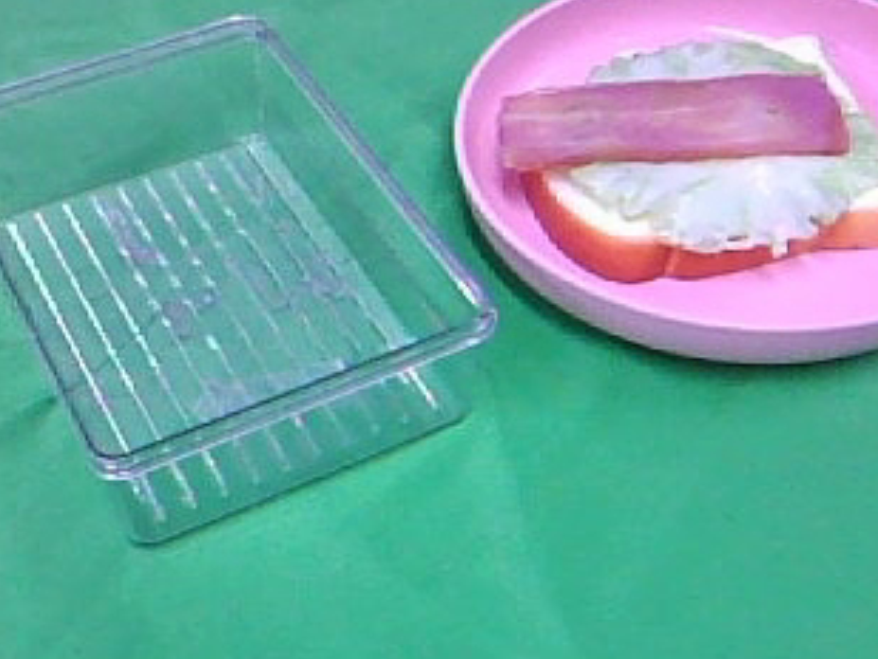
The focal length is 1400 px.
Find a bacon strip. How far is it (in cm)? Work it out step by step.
Pixel: (743, 115)
Endpoints: (501, 129), (839, 110)
Size in pixels = √((839 − 501)² + (129 − 110)²) = 339 px
Physical size ≈ 12.5 cm
Depth = focal length × physical size ÷ size in pixels = 1400 × 12.5 ÷ 339 = 51.6 cm
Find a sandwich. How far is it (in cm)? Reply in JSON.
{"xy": [706, 157], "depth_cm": 51.0}
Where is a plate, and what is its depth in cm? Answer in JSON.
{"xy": [808, 308], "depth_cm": 49.3}
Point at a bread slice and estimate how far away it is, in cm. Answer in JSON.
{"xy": [618, 245], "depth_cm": 49.7}
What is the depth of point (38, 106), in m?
0.522
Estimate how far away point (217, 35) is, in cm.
54.0
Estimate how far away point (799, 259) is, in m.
0.510
